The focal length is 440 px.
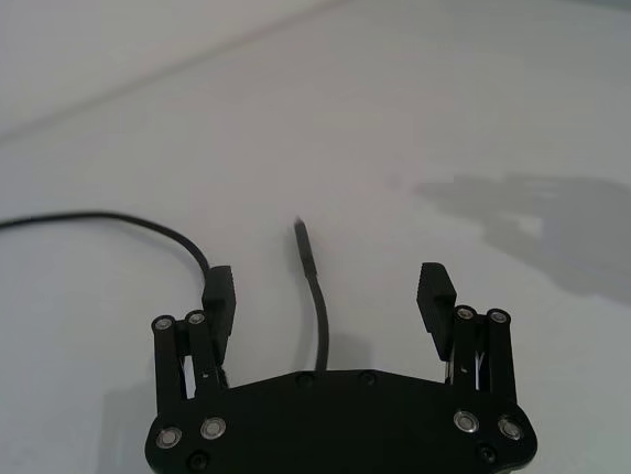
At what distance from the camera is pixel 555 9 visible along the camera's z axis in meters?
0.529

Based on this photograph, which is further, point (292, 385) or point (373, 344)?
point (373, 344)

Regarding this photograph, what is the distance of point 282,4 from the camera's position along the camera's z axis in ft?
1.694

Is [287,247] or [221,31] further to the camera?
[221,31]

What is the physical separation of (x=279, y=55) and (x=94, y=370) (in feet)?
1.248

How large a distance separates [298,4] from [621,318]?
0.495m

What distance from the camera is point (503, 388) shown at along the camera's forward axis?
12.5cm

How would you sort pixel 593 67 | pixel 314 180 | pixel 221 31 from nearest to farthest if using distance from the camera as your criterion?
pixel 314 180 → pixel 593 67 → pixel 221 31

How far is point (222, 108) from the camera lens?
0.381 meters

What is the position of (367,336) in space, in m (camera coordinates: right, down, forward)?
(0.025, 0.048, 0.209)

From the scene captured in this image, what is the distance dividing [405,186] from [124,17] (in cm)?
28.8

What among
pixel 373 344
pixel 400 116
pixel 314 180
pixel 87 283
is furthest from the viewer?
pixel 400 116

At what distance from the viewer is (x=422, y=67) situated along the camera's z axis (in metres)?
0.427

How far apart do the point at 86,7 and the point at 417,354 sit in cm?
36.3

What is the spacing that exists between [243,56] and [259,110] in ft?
0.422

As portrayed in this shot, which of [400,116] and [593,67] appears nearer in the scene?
[400,116]

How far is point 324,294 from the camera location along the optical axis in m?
0.228

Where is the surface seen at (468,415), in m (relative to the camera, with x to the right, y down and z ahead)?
(0.038, 0.044, 0.106)

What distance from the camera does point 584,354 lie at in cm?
19.8

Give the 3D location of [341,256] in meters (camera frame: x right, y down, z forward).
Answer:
(0.015, 0.011, 0.248)

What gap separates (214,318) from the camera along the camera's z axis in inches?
6.05

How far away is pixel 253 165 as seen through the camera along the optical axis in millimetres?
316

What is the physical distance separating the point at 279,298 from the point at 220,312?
0.242 ft
